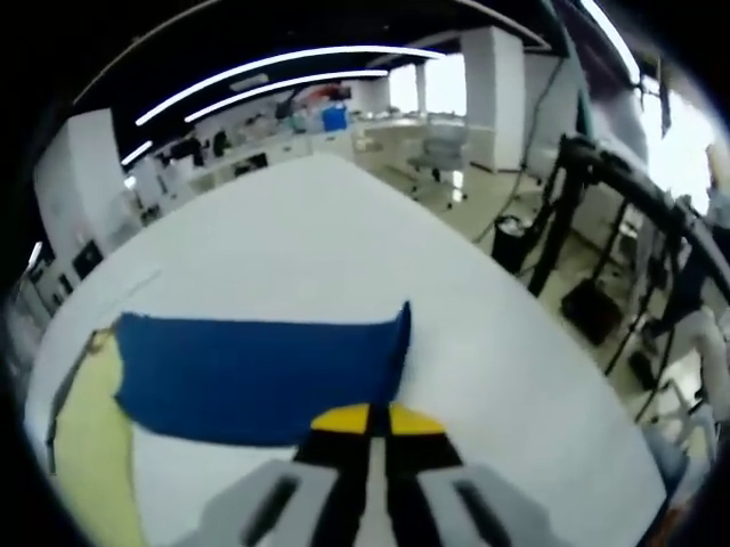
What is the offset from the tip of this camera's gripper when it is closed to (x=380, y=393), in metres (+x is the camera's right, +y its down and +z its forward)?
(-0.007, 0.006, 0.013)

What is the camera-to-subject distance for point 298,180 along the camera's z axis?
1.732 ft

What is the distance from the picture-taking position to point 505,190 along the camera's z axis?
2.43 m

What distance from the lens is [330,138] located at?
71.63 inches

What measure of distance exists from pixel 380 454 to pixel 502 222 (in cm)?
144.8

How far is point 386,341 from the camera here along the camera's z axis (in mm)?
171

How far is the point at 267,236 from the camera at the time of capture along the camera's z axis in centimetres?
32.2

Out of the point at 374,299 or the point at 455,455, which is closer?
the point at 455,455

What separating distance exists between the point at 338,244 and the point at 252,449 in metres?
0.23

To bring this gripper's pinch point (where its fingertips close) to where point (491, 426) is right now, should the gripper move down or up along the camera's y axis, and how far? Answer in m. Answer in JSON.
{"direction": "down", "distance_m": 0.024}

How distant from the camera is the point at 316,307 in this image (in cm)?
20.6

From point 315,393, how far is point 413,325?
3.49 inches

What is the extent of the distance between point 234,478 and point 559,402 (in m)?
0.22

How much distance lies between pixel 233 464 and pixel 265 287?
17.5cm

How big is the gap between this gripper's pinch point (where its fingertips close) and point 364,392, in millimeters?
24

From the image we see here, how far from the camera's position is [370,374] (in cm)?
15.3

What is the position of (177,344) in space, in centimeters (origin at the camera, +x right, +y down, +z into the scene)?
(-20.4, 5.1, 18.3)

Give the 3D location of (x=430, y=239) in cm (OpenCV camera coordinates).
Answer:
(6.6, -6.5, 26.6)

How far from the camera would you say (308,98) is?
4.24m

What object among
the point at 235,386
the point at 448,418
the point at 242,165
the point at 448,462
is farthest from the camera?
the point at 242,165

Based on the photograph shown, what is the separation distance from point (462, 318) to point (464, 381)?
55 mm

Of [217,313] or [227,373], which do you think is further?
[217,313]

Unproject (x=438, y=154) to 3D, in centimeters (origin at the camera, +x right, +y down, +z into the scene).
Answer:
(62.4, -136.2, 194.7)

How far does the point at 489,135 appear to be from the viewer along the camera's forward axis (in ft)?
8.47

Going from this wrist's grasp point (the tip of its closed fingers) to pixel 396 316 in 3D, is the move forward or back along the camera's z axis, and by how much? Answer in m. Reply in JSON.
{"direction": "forward", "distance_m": 0.062}

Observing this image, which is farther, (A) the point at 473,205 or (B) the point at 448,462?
(A) the point at 473,205

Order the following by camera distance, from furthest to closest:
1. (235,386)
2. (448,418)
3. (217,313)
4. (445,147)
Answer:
(445,147) > (217,313) > (235,386) > (448,418)
